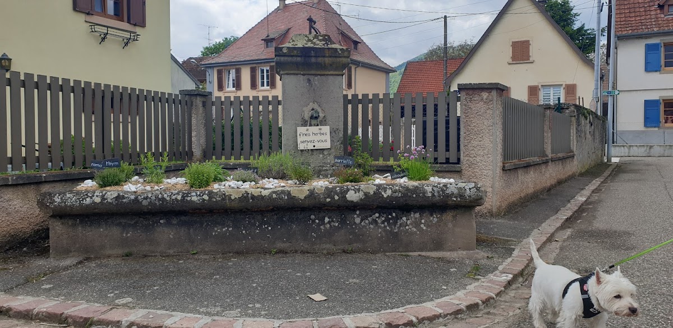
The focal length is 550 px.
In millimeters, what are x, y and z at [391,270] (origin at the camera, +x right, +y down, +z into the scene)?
(510, 992, 5117)

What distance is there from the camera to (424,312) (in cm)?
405

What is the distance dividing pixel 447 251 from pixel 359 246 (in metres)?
0.95

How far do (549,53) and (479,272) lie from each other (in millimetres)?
31255

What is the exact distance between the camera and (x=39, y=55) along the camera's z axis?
12.8 m

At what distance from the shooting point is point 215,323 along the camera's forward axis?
3752mm

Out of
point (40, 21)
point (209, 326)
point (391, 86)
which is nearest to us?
point (209, 326)

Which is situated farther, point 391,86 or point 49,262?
point 391,86

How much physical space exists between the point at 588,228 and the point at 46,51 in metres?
12.2

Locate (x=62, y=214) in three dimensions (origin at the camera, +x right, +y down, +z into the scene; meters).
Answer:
(-2.70, 0.50, 5.40)

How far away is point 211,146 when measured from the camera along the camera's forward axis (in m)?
9.58

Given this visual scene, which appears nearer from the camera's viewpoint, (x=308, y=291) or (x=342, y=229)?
(x=308, y=291)

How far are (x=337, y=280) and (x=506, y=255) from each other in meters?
2.12

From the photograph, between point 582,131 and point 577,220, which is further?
point 582,131

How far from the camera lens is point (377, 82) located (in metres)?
41.8

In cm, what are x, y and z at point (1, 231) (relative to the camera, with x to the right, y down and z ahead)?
(-349, 71, 572)

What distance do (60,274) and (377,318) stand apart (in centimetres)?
296

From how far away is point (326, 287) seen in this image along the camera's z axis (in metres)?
4.59

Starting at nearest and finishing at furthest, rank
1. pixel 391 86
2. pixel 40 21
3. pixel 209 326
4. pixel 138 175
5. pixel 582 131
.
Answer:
pixel 209 326 → pixel 138 175 → pixel 40 21 → pixel 582 131 → pixel 391 86

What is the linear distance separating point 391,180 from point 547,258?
1984 millimetres

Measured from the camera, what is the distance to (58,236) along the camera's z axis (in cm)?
545

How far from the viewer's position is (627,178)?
1622 cm

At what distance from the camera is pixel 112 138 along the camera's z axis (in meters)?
8.70
